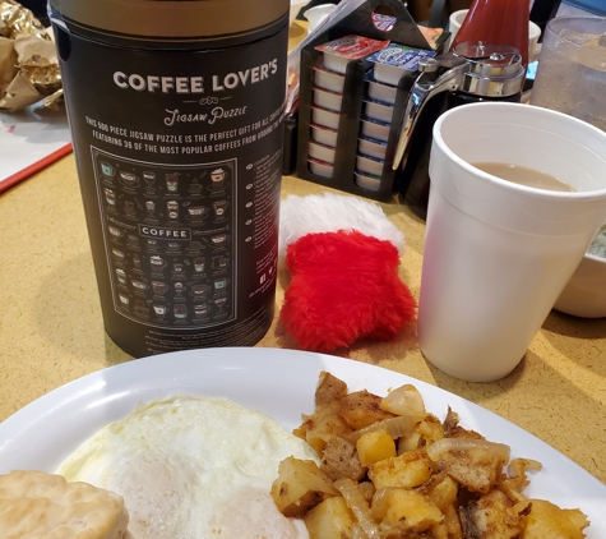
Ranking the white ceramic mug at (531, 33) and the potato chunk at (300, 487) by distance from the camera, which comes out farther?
The white ceramic mug
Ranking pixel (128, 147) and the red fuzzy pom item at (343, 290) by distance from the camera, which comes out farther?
The red fuzzy pom item at (343, 290)
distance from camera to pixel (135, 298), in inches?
19.4 in
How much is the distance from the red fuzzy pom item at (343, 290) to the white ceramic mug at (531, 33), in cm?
32.7 cm
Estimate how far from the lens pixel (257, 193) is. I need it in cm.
47.4 cm
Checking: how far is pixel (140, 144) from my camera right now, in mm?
437 mm
